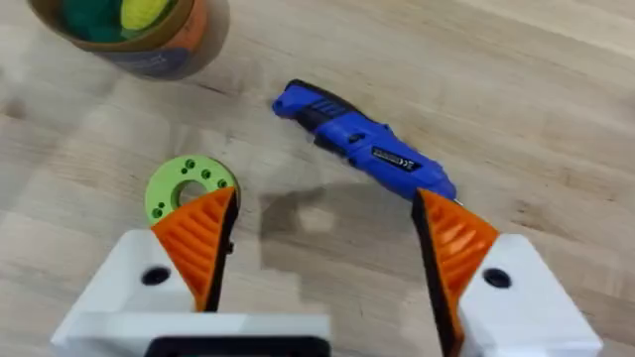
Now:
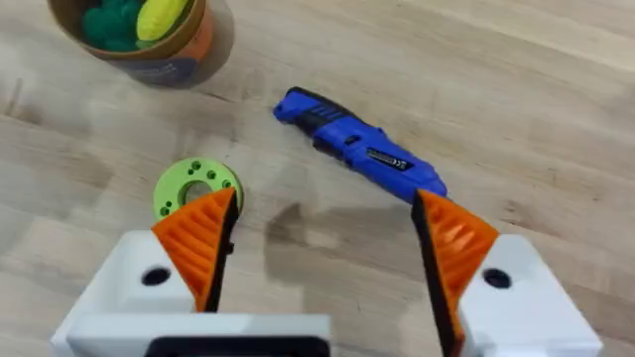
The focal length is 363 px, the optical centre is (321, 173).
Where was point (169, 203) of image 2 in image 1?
[161, 204]
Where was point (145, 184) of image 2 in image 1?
[136, 183]
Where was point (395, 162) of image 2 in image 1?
[402, 162]
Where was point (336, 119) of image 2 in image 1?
[340, 115]
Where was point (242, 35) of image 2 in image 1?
[238, 22]
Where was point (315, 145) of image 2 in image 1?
[316, 142]
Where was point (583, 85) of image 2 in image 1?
[602, 78]
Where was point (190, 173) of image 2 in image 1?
[183, 171]
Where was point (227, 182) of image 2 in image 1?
[223, 182]
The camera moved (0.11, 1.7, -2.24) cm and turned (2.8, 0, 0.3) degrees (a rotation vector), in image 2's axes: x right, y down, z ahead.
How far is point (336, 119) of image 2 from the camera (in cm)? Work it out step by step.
In image 1: (340, 115)
Lens distortion: small
With the camera's turn undone = (340, 115) rotated by (-2.8, 0, -0.3) degrees = (340, 133)
Disparity in y = 133 - 119 = 14 px
Pixels from centre = 133 - 173 = -40 px
Depth = (focal length * move down - pixels from centre * move ahead) / disparity = (363 * 1.7 - (-40) * (-2.24)) / 14 = (617.1 - 89.6) / 14 = 527.5 / 14 = 37.7 cm
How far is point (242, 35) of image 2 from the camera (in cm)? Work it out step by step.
In image 1: (238, 22)
Lens distortion: small
With the camera's turn undone = (238, 22) rotated by (-2.8, 0, -0.3) degrees = (239, 43)
Disparity in y = 43 - 35 = 8 px, too small to triangulate
Estimated depth: about 42.3 cm
